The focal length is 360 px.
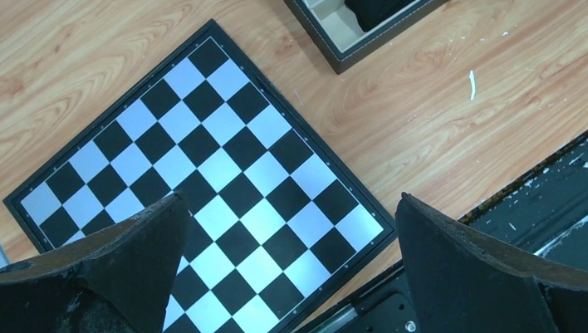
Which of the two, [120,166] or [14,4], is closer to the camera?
[120,166]

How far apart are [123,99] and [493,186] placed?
16.62 inches

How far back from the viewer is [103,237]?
0.311 feet

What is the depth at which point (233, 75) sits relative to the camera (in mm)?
397

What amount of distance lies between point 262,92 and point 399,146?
0.164 metres

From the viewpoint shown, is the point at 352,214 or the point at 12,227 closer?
the point at 352,214

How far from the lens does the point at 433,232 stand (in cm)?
11.0

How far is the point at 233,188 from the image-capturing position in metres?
0.386

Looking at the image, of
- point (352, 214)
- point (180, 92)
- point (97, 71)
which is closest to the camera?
point (352, 214)

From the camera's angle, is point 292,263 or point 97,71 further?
point 97,71

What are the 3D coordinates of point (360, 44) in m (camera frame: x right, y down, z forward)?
(0.068, -0.125, 0.363)

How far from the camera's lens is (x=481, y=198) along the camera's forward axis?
1.269 ft

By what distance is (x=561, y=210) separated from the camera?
380 millimetres

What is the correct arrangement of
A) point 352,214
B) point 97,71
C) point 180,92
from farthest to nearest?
point 97,71 → point 180,92 → point 352,214

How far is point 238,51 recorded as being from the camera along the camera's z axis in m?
0.399

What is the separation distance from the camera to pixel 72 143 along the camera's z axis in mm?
405

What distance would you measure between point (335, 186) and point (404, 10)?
19.4 cm

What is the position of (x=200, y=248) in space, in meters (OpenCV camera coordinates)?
(-0.099, 0.087, 0.383)

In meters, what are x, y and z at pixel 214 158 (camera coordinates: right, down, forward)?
(-0.086, -0.009, 0.391)

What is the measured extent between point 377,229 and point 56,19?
463 mm

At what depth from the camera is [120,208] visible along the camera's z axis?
0.394m

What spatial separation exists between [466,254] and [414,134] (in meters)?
0.326

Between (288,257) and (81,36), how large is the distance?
1.207ft
